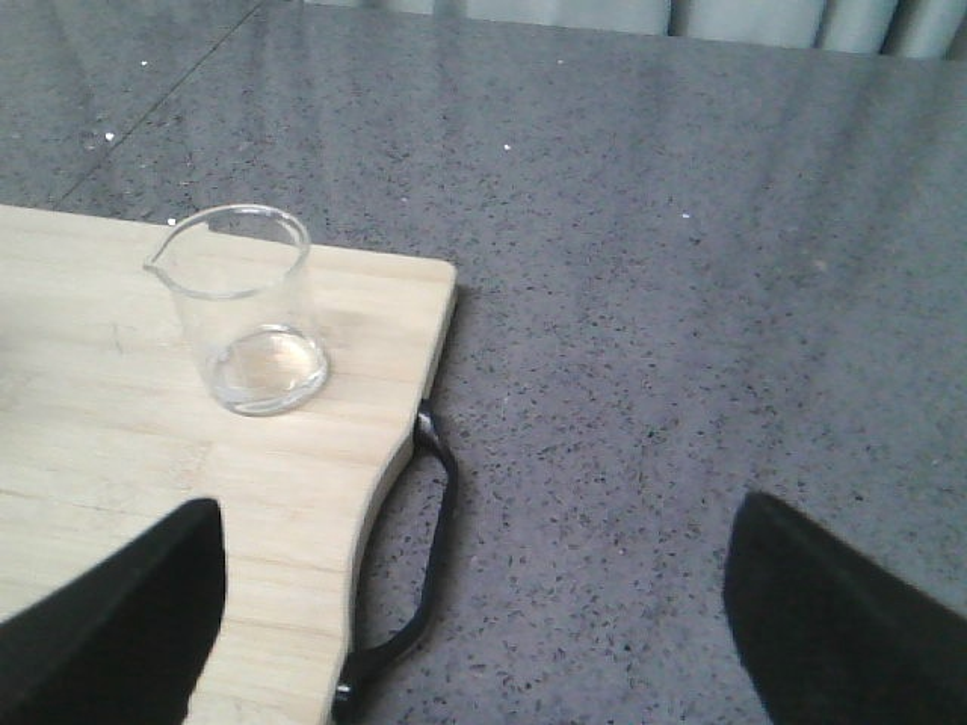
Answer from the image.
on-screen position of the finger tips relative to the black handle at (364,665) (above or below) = above
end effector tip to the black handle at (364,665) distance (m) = 0.11
